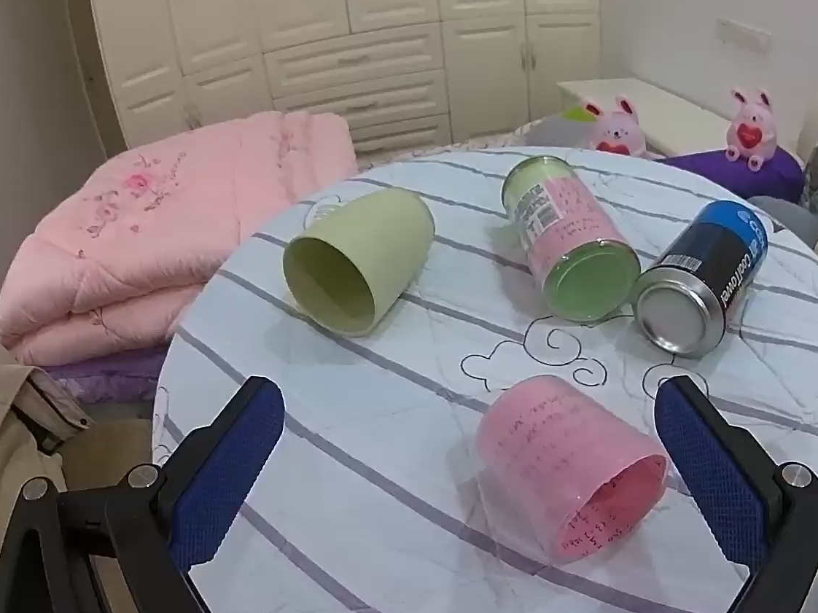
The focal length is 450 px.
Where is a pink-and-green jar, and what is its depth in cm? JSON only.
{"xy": [566, 237], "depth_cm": 27.1}
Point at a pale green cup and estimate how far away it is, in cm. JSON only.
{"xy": [359, 263], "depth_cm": 26.4}
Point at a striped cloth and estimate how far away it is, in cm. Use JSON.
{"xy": [367, 573], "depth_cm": 16.1}
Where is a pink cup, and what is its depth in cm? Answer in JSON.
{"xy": [566, 466], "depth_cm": 15.2}
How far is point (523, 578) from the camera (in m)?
0.16
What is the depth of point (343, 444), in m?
0.23
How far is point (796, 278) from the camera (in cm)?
29.8
